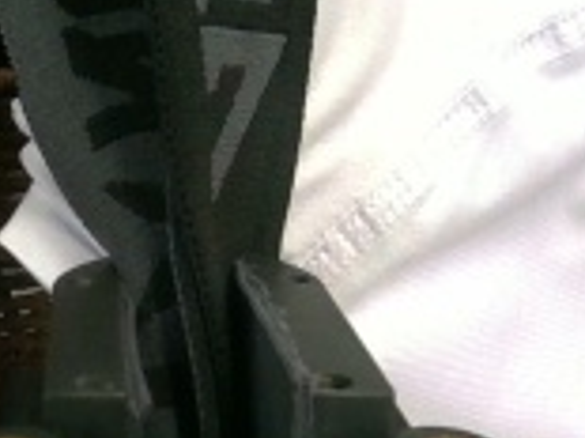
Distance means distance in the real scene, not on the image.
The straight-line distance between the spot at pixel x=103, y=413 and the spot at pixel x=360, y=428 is 1 in.
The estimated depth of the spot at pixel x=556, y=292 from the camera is 9 in.
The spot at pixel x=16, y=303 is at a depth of 14 in.
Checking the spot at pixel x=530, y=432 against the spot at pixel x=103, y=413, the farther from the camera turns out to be the spot at pixel x=530, y=432.
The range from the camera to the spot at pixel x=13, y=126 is 12 in.
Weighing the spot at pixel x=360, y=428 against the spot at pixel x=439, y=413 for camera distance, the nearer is the spot at pixel x=360, y=428.
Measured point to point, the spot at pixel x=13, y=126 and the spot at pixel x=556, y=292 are 8 in apart.
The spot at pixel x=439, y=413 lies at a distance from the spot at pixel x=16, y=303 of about 9 in.
